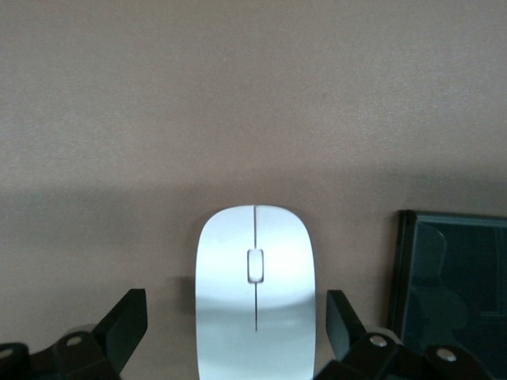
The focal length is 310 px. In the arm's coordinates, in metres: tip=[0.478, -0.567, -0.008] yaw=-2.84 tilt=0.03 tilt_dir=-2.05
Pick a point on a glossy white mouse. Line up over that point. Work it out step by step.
Glossy white mouse: at (256, 293)
Going straight down, the gripper lands at: (236, 309)
Gap right in the picture ≈ 0.010 m
Gap up in the picture ≈ 0.020 m
Picture right, in the arm's axes = (cos(yaw), sin(yaw)) = (cos(-2.84), sin(-2.84)) = (-0.955, -0.297)
Picture up, in the arm's axes = (-sin(yaw), cos(yaw)) = (0.297, -0.955)
Move = gap right · picture right + gap up · picture up = 0.010 · (-0.955, -0.297) + 0.020 · (0.297, -0.955) = (-0.004, -0.022) m
New position = tip + move = (0.478, -0.567) + (-0.004, -0.022) = (0.474, -0.589) m
Distance to move = √((-0.004)² + (-0.022)²) = 0.022 m
Lined up before moving (within 0.02 m)? 0.022 ≥ 0.02, so no
